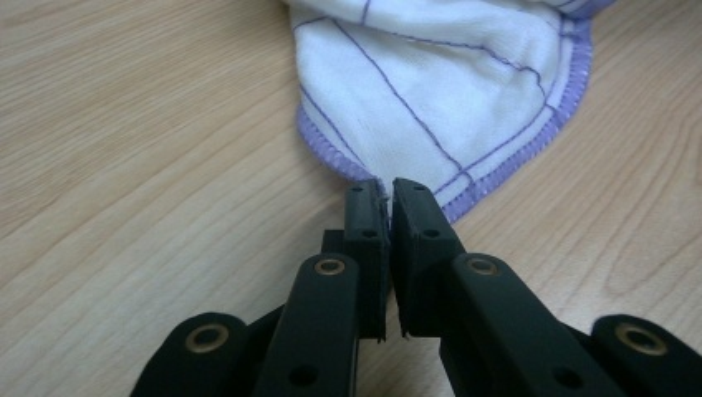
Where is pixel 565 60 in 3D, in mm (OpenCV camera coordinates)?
(83, -54, 138)

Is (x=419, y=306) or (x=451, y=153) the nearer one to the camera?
(x=419, y=306)

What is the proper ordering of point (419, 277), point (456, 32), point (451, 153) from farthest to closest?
point (456, 32)
point (451, 153)
point (419, 277)

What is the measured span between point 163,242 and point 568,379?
10.7 centimetres

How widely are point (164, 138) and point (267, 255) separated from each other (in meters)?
0.059

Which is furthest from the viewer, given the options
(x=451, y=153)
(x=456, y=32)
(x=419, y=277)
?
(x=456, y=32)

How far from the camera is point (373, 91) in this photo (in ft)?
0.407

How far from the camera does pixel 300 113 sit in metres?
0.126

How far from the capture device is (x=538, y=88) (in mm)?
124

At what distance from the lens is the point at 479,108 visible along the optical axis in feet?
0.395

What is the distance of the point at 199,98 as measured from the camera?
0.441 ft

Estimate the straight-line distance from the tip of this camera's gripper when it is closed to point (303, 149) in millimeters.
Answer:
36

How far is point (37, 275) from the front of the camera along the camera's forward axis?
10.4 cm

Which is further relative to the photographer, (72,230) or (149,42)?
(149,42)

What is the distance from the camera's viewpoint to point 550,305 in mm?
104

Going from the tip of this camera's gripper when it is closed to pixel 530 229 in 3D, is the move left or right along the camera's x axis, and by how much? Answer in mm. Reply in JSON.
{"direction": "right", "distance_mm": 48}

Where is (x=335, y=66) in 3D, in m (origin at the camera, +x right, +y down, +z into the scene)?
(-0.006, -0.048, 0.129)

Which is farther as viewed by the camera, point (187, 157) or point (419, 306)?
point (187, 157)

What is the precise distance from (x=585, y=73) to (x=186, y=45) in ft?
0.518

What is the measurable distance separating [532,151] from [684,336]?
6.7 cm

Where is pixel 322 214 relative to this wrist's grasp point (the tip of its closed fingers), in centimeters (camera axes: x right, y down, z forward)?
(-1.9, -0.3, 0.2)

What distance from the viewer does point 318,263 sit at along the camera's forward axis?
72 mm

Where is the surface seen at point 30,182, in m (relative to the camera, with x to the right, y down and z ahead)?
(-0.105, -0.005, 0.117)

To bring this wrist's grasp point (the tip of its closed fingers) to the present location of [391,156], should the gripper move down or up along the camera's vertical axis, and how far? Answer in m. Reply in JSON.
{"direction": "up", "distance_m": 0.020}

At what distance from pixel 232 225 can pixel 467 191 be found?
0.072 m

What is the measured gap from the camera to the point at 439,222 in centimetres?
7.9

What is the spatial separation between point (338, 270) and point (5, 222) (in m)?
0.113
